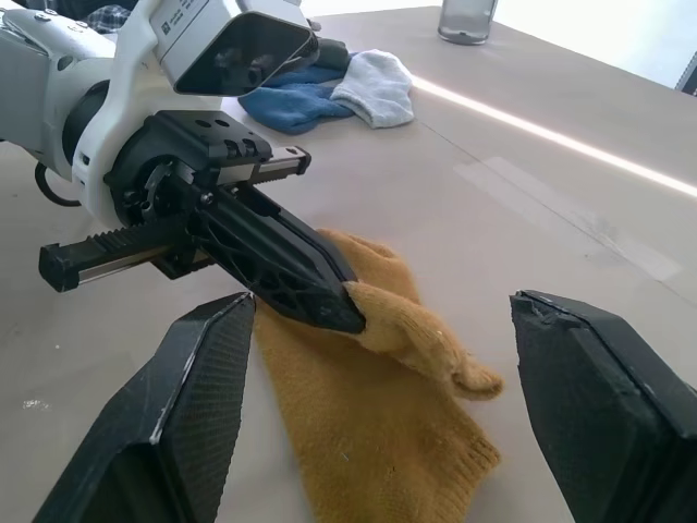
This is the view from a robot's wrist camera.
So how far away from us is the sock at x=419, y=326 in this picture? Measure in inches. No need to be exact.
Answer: 5 inches
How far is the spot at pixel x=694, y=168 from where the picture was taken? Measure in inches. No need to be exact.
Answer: 16 inches
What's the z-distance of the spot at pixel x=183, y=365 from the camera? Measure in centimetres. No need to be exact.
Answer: 7 centimetres
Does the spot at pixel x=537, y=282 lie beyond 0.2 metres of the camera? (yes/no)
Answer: yes
